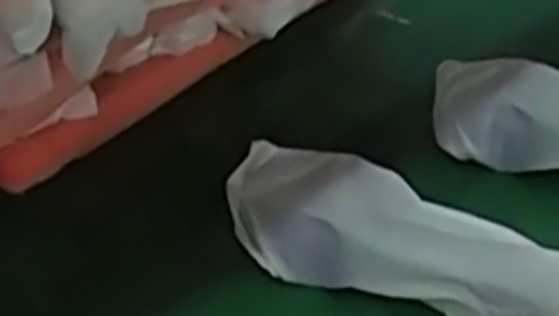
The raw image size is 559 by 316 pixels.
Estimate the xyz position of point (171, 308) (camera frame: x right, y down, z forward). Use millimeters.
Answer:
(-81, 113, 773)

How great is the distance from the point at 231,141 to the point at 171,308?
0.137 m

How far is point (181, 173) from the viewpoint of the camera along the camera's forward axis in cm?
74.8

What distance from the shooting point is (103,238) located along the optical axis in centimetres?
76.7

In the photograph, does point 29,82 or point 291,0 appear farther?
point 291,0

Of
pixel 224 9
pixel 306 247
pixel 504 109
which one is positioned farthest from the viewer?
pixel 224 9

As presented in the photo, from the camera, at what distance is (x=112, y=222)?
2.512ft

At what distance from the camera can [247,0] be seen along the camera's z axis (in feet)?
2.398

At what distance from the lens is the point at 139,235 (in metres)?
0.767

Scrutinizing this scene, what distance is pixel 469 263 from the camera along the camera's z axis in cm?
54.0

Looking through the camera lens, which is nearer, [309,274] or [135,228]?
[309,274]

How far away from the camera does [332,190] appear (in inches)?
22.44

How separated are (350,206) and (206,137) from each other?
0.208m

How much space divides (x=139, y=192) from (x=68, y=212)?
0.181 ft

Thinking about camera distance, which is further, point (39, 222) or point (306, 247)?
point (39, 222)

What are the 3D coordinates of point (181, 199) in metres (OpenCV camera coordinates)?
(-0.072, 0.031, 0.757)

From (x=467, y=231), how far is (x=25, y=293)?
372 millimetres

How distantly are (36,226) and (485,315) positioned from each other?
361 mm

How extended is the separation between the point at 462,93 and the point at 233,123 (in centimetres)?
17.9

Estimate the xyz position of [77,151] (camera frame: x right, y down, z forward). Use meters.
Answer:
(-0.128, -0.004, 0.651)

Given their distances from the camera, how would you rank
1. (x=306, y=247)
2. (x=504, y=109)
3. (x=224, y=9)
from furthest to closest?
1. (x=224, y=9)
2. (x=504, y=109)
3. (x=306, y=247)

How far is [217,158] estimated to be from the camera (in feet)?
2.441

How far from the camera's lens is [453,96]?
25.43 inches
